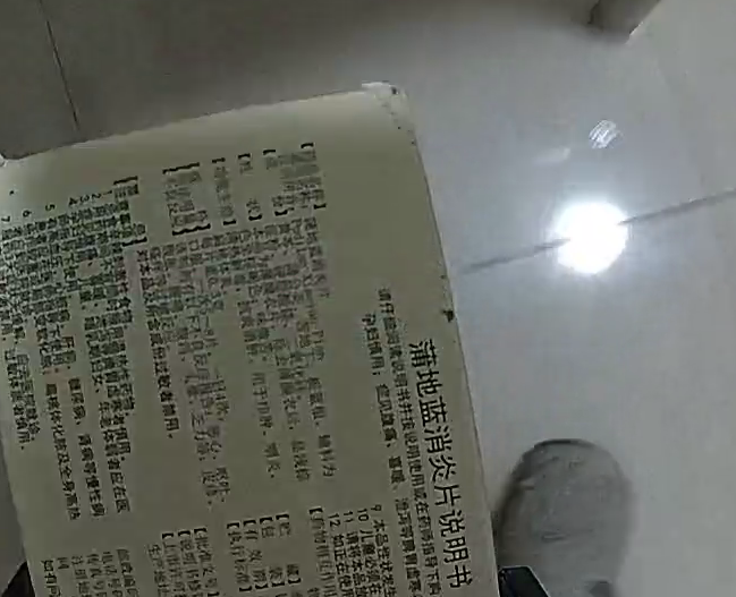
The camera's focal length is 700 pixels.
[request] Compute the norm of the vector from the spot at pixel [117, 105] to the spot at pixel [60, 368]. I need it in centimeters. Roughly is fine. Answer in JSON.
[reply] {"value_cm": 58}
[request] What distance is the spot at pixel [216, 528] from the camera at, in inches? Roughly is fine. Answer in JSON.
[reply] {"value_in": 4}
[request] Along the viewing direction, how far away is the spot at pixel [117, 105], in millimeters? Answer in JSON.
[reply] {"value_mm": 621}
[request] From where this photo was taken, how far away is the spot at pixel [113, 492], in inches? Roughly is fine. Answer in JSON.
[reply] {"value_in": 4}
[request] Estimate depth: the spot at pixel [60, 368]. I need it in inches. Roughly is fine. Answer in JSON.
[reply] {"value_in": 4}
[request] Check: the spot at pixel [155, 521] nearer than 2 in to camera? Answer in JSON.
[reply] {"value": false}
